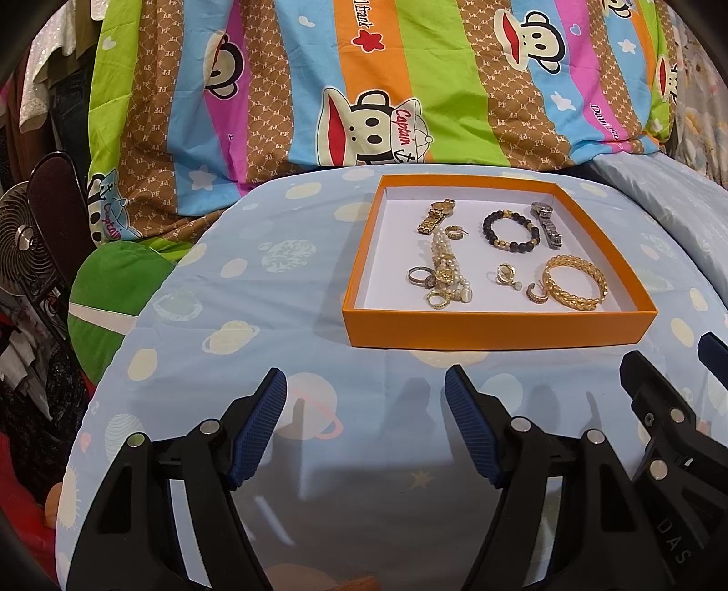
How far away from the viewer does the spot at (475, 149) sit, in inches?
17.3in.
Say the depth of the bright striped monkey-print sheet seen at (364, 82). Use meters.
0.415m.
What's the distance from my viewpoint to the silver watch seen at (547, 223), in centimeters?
22.7cm.
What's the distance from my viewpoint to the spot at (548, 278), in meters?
0.174m.
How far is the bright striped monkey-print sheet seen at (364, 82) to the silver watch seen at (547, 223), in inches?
16.5in.
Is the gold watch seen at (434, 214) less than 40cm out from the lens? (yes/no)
Yes.
